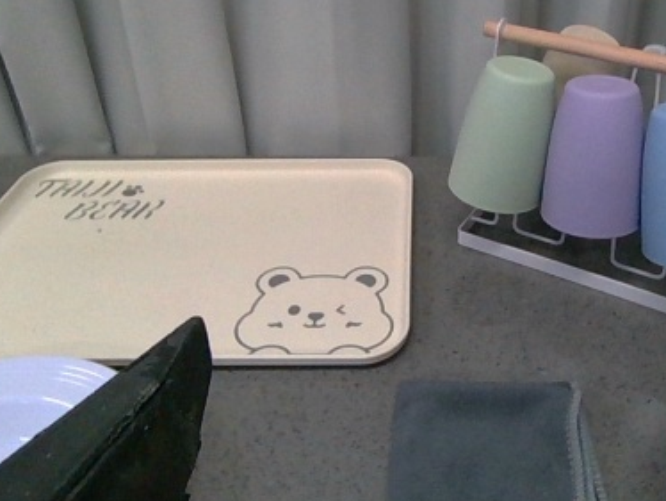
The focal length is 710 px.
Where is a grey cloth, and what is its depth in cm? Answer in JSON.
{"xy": [497, 498], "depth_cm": 39.2}
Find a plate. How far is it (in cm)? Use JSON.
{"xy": [95, 257], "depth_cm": 60.1}
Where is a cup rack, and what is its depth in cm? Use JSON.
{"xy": [613, 266], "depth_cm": 57.0}
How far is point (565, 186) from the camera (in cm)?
52.5
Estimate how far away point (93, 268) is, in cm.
58.9
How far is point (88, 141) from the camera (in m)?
0.742
